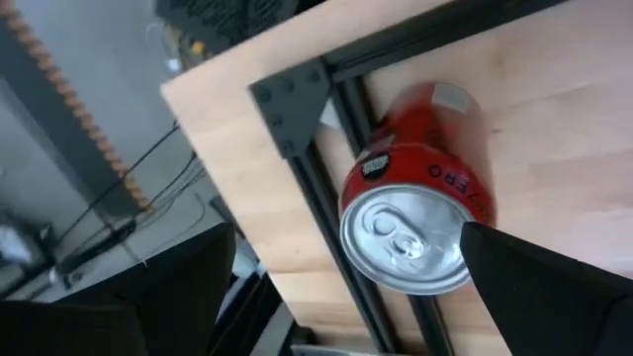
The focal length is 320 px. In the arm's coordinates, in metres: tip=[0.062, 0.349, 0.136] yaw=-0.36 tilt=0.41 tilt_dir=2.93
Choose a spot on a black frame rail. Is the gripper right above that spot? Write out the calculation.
Black frame rail: pixel (315, 188)
Going straight down, the gripper lands at: (381, 185)
Error right in the image ≈ -0.092 m
Error up in the image ≈ -0.071 m
Image right, in the arm's axes = (cos(yaw), sin(yaw)) = (cos(-0.36), sin(-0.36)) = (0.936, -0.352)
Image up, in the arm's axes = (-sin(yaw), cos(yaw)) = (0.352, 0.936)
Move = error right × image right + error up × image up = -0.092 × (0.936, -0.352) + (-0.071) × (0.352, 0.936) = (-0.111, -0.034) m
New position = tip + move = (0.062, 0.349) + (-0.111, -0.034) = (-0.049, 0.315) m
Length of the move = √((-0.111)² + (-0.034)²) = 0.116 m
Lined up (within 0.02 m)? 0.116 ≥ 0.02, so no
